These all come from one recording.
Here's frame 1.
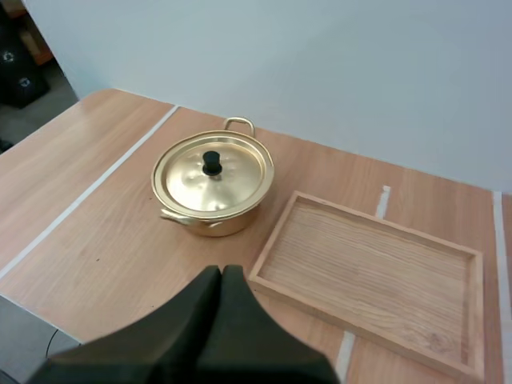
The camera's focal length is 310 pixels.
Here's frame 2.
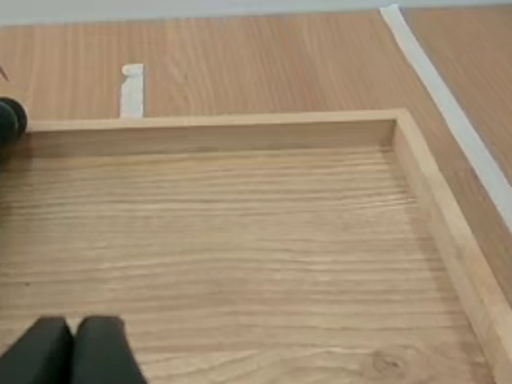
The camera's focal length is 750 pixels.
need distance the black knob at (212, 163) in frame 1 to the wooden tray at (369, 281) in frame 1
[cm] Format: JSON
{"answer_cm": 25.1}
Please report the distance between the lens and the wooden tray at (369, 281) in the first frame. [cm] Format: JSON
{"answer_cm": 38.7}
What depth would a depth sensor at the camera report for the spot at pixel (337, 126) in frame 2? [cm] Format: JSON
{"answer_cm": 34.4}
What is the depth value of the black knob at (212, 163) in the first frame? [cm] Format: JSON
{"answer_cm": 40.6}
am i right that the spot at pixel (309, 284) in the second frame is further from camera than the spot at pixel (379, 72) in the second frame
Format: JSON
{"answer": false}
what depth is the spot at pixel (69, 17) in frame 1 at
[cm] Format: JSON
{"answer_cm": 61.3}
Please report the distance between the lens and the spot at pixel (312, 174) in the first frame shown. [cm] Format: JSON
{"answer_cm": 52.3}
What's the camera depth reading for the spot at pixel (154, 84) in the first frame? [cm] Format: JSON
{"answer_cm": 64.9}
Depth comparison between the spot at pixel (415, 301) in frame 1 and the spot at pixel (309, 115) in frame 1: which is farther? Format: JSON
{"answer": "spot at pixel (309, 115) in frame 1"}
